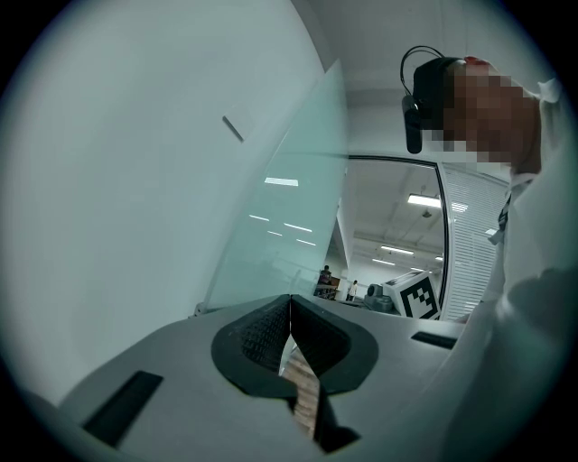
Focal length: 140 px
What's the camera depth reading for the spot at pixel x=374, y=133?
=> The image puts the spot at pixel x=374, y=133 at a depth of 106.8 cm.
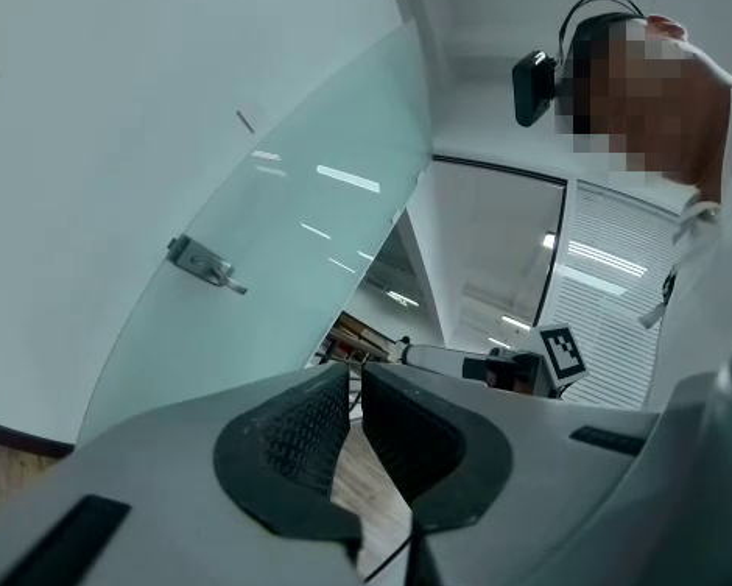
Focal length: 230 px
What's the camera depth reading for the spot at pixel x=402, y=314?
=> The image puts the spot at pixel x=402, y=314 at a depth of 525.5 cm.
